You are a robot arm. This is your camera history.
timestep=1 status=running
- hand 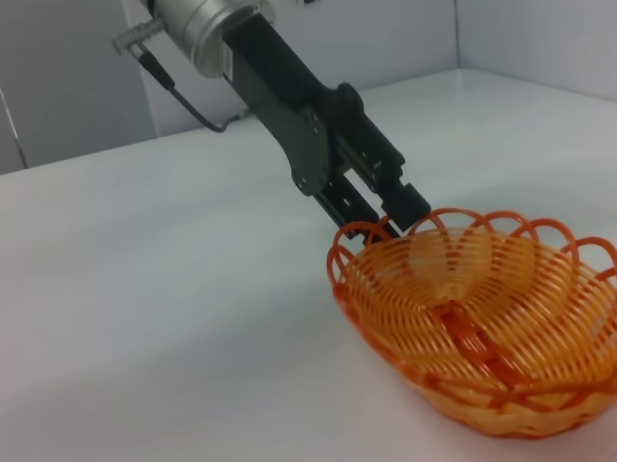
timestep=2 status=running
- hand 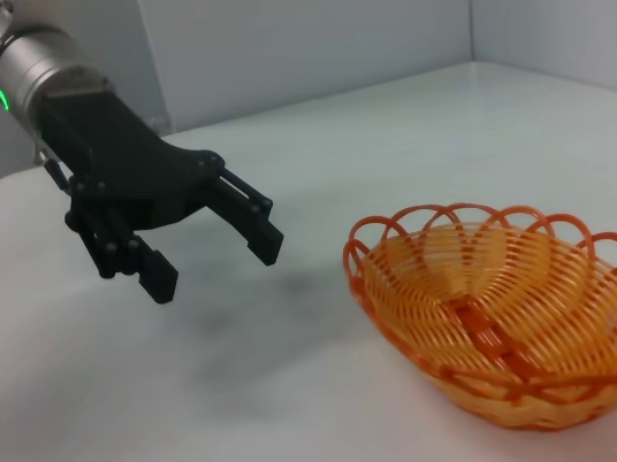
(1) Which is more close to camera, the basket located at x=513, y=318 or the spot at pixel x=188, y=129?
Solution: basket located at x=513, y=318
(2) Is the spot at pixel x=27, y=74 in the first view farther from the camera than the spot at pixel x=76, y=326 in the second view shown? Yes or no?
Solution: Yes.
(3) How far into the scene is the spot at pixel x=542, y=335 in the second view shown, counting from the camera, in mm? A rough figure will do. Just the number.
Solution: 321
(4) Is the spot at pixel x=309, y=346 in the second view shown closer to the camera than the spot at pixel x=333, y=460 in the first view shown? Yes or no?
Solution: No.
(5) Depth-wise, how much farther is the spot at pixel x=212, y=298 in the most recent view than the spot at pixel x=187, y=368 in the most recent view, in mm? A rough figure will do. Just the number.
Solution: 64
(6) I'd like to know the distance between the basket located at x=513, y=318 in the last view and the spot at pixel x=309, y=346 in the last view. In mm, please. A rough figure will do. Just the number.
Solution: 106
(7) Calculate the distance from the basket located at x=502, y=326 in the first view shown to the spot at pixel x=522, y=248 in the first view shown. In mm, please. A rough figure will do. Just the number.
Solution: 49
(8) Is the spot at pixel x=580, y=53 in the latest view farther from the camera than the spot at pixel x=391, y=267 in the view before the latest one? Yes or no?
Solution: Yes.
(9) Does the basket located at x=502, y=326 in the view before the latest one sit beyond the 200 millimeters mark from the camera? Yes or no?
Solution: Yes.
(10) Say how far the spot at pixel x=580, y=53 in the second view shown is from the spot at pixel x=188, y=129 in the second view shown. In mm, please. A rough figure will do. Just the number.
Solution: 446
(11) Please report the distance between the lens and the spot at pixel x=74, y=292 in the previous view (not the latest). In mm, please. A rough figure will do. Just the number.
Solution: 470
